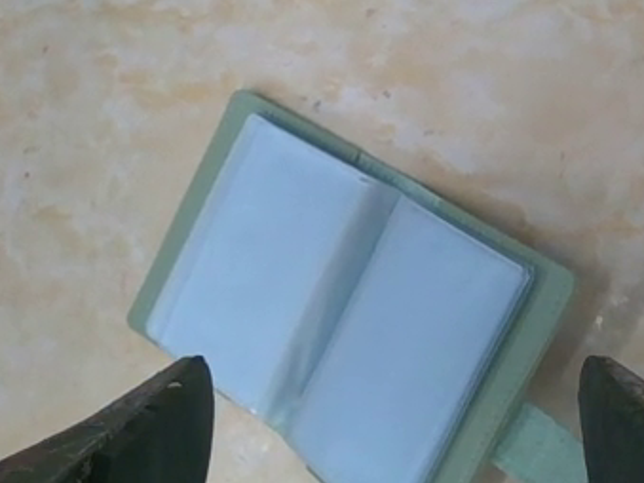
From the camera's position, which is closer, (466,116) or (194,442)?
(194,442)

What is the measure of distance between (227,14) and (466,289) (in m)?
0.15

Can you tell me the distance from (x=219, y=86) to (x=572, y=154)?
0.14 m

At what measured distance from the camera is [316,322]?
0.29 m

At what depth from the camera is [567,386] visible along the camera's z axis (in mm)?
256

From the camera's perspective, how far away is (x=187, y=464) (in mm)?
132

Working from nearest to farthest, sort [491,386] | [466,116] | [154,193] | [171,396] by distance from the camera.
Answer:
[171,396] → [491,386] → [466,116] → [154,193]

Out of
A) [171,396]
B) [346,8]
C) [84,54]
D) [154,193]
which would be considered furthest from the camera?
[84,54]

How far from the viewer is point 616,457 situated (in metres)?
0.12

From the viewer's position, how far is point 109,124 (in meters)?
0.36

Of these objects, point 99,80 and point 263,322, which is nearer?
point 263,322

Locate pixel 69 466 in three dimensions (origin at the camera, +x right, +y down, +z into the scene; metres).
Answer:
(-0.028, 0.025, 0.095)

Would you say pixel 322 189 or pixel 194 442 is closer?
pixel 194 442

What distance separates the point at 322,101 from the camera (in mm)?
309

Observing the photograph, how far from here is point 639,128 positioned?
0.827 ft

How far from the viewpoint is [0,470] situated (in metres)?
0.10

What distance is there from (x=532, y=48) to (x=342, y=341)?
0.12 meters

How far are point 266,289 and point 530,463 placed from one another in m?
0.11

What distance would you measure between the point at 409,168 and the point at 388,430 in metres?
0.09

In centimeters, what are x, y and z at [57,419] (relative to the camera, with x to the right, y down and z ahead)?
(-11.0, 7.5, 35.8)

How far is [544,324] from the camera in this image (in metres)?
0.24

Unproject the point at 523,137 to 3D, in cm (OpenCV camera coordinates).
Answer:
(6.8, -3.5, 27.0)

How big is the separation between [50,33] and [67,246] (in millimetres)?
96
